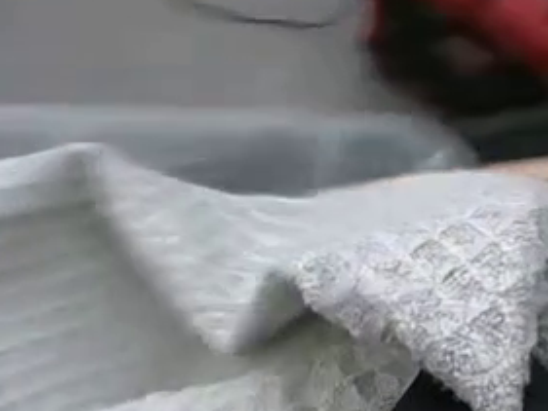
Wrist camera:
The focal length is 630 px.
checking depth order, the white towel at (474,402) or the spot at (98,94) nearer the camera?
the white towel at (474,402)
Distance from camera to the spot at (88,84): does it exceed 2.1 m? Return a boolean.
false
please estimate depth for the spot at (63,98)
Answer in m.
approx. 1.60 m
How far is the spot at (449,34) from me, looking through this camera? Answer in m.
approx. 1.24 m
